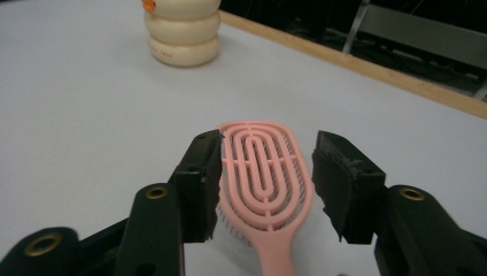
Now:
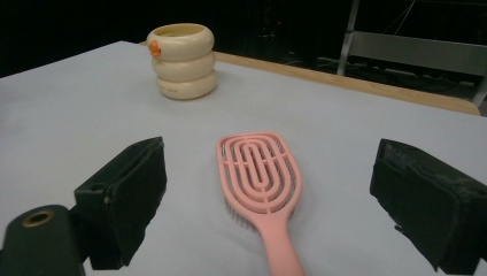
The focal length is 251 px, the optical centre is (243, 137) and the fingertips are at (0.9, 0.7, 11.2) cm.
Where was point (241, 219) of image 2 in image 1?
[237, 232]
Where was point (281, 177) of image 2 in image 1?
[289, 186]
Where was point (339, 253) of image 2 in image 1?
out of view
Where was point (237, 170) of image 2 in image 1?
[236, 171]
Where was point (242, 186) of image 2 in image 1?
[241, 193]
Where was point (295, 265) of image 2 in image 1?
out of view
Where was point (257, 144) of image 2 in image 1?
[262, 138]
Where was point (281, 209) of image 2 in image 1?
[285, 227]
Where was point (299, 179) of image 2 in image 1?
[309, 191]
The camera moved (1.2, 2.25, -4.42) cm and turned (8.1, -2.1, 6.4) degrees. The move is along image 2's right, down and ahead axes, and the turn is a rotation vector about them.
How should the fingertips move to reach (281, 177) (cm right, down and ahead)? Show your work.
Same point in image 1: (289, 186)
Lens distortion: small
Without the rotation = (289, 186) rotated by (-8.1, 2.1, -6.4) degrees = (308, 218)
Disparity in y = 218 - 177 = 41 px
Pixels from centre = 218 - 137 = 81 px
Depth = (focal length * move down - pixels from centre * move ahead) / disparity = (251 * 2.25 - 81 * (-4.42)) / 41 = (564.75 - (-358.02)) / 41 = 922.77 / 41 = 22.5 cm
Right of the camera = (x - centre x) * depth / focal length = (281 - 243) * 22.5 / 251 = 3.4 cm
Down from the camera = (y - centre y) * depth / focal length = (177 - 137) * 22.5 / 251 = 3.6 cm
Offset = (right, down, depth) - fingertips = (3.4, 3.6, 22.5) - (0.9, 0.7, 11.2) = (2.5, 2.9, 11.3) cm
Between the fingers? no
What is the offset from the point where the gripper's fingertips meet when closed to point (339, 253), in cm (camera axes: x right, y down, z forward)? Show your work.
Same point in image 1: out of view, so can't triangulate
Estimated depth: about 20.2 cm
Right of the camera = (x - centre x) * depth / focal length = (339 - 243) * 20.2 / 251 = 7.7 cm
Down from the camera = (y - centre y) * depth / focal length = (253 - 137) * 20.2 / 251 = 9.3 cm
Offset = (right, down, depth) - fingertips = (7.7, 9.3, 20.2) - (0.9, 0.7, 11.2) = (6.8, 8.6, 9.0) cm
Between the fingers? no
